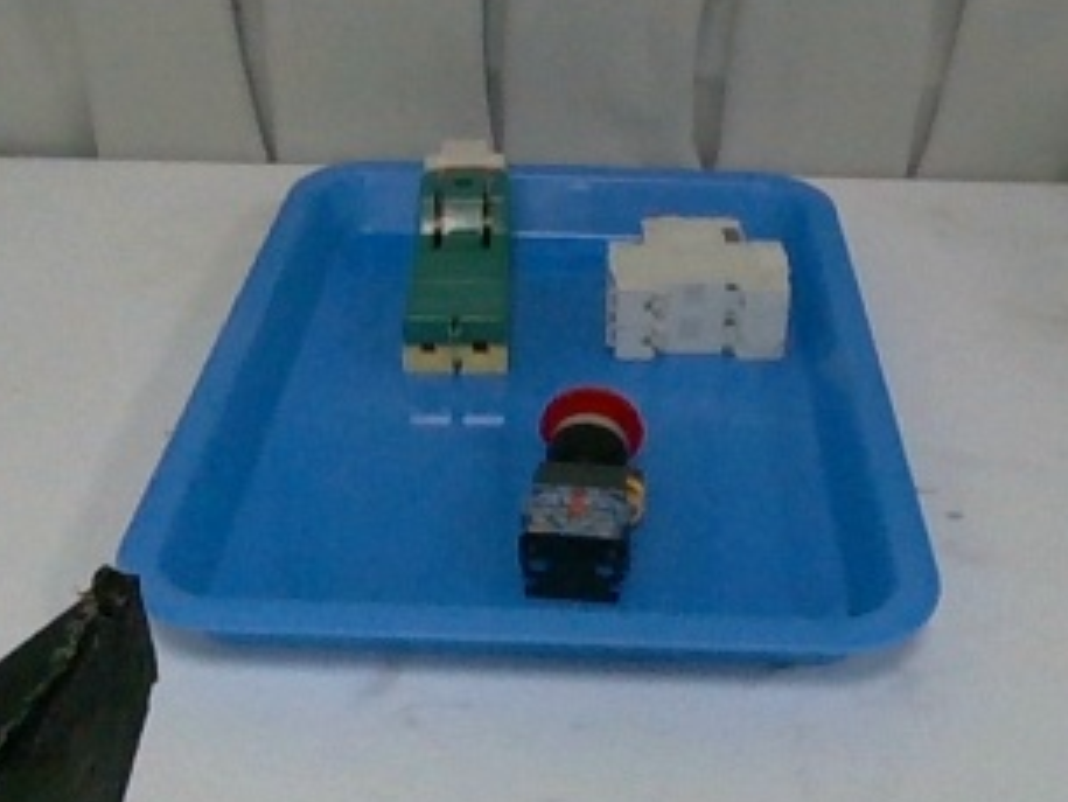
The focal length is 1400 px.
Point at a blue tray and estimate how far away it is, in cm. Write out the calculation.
Position in the image: (330, 502)
Edge pixels: (192, 398), (896, 425)
Size in the image = sqrt((896 - 192)^2 + (425 - 398)^2) = 705 px
Real size: about 26.4 cm
Distance from the camera = focal length * real size / size in the image = 1400 * 26.4 / 705 = 52.4 cm
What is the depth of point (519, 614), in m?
0.442
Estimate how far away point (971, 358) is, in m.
0.619
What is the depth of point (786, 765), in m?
0.426
